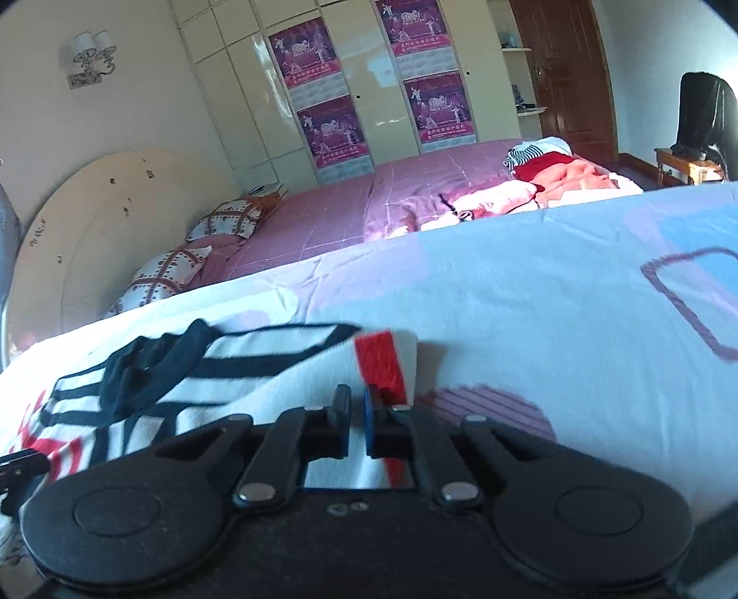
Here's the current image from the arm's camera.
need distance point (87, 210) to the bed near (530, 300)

1.563 m

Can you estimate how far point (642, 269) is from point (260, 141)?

2.551 m

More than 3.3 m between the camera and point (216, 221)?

no

